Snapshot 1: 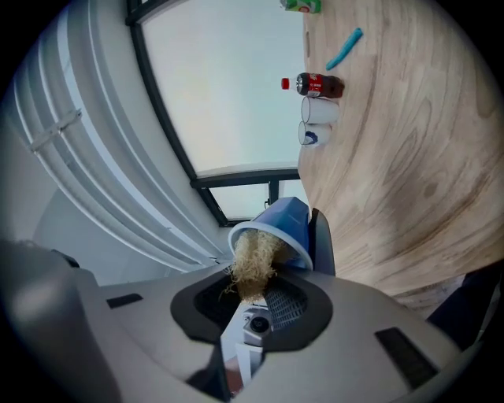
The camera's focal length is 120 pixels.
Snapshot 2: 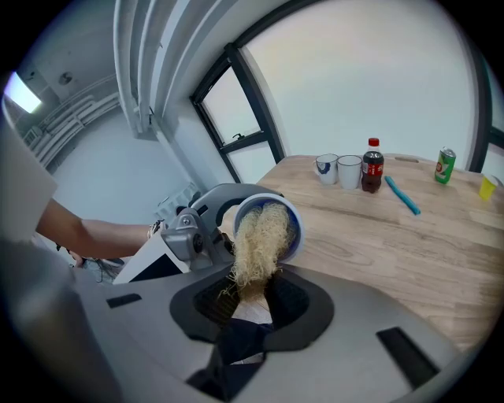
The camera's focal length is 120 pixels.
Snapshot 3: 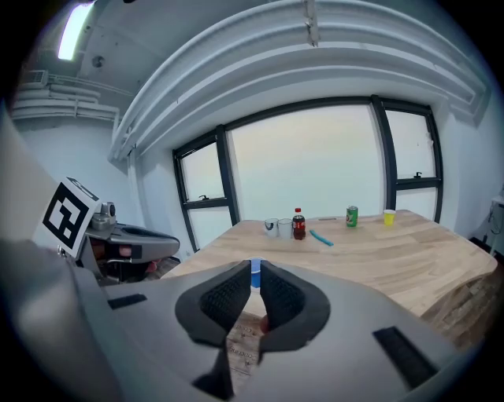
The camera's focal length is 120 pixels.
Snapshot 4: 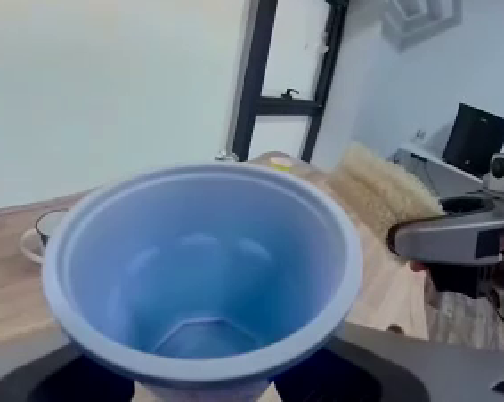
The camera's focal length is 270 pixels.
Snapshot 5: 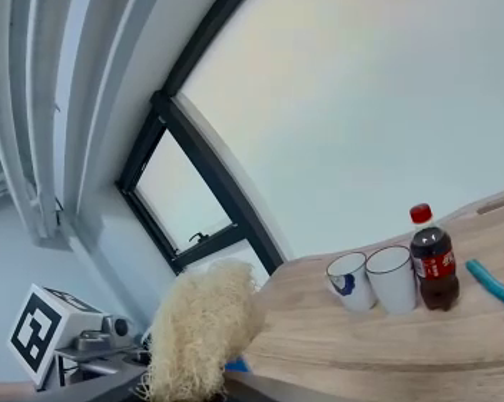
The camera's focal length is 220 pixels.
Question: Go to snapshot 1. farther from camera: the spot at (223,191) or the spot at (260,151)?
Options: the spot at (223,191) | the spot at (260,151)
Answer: the spot at (223,191)

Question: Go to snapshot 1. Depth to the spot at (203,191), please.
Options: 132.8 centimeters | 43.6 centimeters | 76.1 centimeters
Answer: 132.8 centimeters

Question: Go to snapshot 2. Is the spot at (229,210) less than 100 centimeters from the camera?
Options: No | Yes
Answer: Yes

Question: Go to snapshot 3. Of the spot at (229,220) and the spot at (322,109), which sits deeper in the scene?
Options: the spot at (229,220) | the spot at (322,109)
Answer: the spot at (229,220)

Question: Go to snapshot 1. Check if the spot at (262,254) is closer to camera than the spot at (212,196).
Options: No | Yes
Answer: Yes

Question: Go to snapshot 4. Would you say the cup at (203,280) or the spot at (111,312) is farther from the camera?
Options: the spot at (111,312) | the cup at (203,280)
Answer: the cup at (203,280)

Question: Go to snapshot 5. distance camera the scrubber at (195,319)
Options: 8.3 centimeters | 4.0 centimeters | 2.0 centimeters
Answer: 8.3 centimeters

